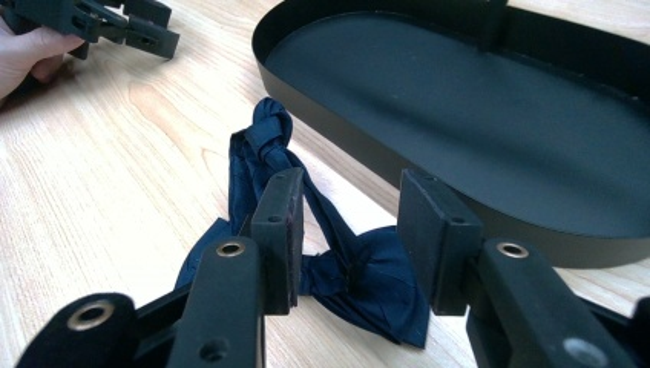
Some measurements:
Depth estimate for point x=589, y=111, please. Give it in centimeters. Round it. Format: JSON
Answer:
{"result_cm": 20}
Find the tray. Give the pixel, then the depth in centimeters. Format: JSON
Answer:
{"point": [460, 98], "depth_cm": 22}
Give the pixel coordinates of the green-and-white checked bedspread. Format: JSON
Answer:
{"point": null}
